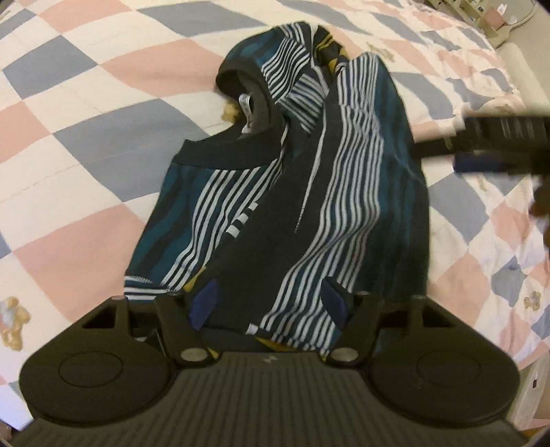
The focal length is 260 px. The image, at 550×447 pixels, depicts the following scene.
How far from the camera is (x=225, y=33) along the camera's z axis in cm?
29.3

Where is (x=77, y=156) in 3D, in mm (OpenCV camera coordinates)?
(-202, -67, 199)

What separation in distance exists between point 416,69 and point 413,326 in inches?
21.59

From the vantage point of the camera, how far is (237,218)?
20.4 centimetres

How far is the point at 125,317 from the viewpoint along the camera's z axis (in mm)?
73

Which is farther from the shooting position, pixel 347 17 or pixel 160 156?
pixel 347 17

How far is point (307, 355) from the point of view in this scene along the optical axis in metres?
0.062

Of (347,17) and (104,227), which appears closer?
(104,227)

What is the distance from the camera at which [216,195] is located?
8.32 inches

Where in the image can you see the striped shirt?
(309, 179)

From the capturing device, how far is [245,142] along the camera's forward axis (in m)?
0.224

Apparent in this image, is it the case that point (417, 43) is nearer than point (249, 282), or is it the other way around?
point (249, 282)

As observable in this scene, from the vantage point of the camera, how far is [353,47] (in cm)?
35.1

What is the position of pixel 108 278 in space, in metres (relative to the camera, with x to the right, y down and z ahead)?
(-0.141, 0.049, 0.181)

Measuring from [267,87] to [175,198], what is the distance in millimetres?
156

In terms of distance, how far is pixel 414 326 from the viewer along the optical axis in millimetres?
68

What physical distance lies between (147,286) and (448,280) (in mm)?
354

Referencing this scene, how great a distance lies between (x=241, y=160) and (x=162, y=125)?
10.3 centimetres
